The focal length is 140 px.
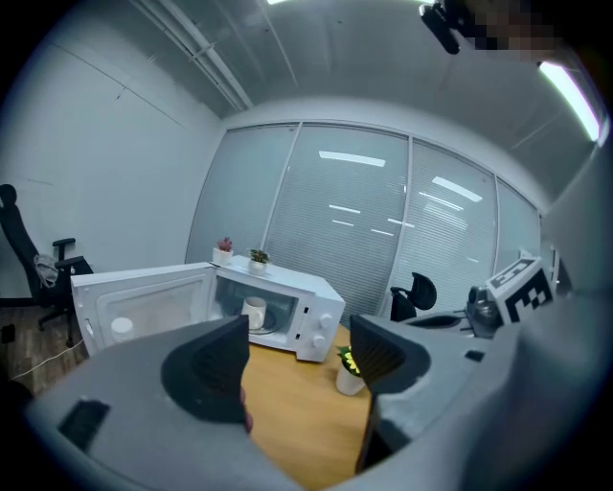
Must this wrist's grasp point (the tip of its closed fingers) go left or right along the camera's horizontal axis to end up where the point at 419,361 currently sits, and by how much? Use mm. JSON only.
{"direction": "right", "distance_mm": 32}

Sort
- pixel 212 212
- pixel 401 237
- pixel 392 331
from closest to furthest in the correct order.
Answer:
1. pixel 392 331
2. pixel 401 237
3. pixel 212 212

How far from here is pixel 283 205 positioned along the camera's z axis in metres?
1.26

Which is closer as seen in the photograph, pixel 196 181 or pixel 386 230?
pixel 386 230

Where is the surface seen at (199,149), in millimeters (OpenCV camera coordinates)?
(-1338, -1225, 1374)

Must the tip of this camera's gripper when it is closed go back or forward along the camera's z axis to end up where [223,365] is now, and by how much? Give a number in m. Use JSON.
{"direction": "back", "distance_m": 0.055}

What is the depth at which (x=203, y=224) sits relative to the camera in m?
1.47

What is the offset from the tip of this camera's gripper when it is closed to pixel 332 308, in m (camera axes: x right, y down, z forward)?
(0.076, 0.139, 0.311)

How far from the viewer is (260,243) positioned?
1.28 metres

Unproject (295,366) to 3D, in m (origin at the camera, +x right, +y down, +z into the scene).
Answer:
(-0.033, 0.396, 0.391)

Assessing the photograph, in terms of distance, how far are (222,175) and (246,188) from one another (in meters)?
0.45

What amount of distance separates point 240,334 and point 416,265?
1.26 m

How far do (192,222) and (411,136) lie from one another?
2.56 m

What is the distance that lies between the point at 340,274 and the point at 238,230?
1.05m

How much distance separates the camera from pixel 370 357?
6.3 centimetres

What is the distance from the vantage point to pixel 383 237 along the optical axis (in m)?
1.05

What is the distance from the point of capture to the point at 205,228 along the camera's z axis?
145.6cm

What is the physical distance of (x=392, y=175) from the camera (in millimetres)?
1051

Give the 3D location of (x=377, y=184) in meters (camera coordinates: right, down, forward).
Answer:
(0.602, -0.514, 1.080)

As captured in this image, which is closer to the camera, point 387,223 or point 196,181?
point 387,223

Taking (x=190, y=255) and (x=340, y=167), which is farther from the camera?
(x=190, y=255)

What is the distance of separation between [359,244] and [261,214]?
2.997 feet

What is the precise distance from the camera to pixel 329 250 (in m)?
1.15

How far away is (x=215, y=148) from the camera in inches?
59.52

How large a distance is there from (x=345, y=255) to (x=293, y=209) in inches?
23.24

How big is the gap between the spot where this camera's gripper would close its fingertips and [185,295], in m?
0.39

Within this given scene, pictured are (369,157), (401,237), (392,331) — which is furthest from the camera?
(369,157)
